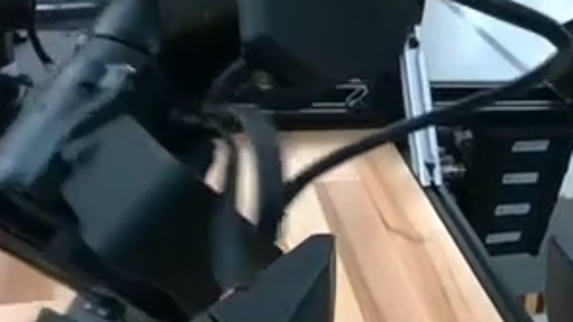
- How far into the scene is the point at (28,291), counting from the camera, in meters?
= 0.430
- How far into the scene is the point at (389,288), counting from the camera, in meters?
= 0.442
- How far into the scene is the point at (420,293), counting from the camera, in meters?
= 0.439
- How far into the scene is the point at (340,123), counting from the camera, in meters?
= 0.637
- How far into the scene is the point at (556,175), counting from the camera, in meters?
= 0.702
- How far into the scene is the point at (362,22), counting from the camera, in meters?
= 0.188
